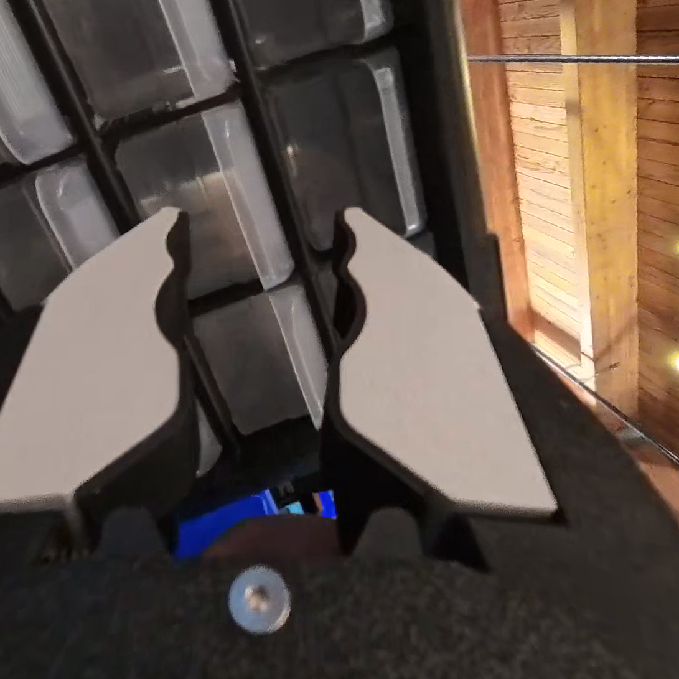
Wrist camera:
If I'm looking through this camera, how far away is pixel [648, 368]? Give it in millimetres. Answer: 4327 mm
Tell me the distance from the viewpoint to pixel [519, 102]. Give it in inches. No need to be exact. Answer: 162 in
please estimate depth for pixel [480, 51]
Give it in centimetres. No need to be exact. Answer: 392 cm
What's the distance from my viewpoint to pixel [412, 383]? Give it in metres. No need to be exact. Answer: 0.08 m
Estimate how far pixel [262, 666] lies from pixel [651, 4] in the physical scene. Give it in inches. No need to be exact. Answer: 147 in
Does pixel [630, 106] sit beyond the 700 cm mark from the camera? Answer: No
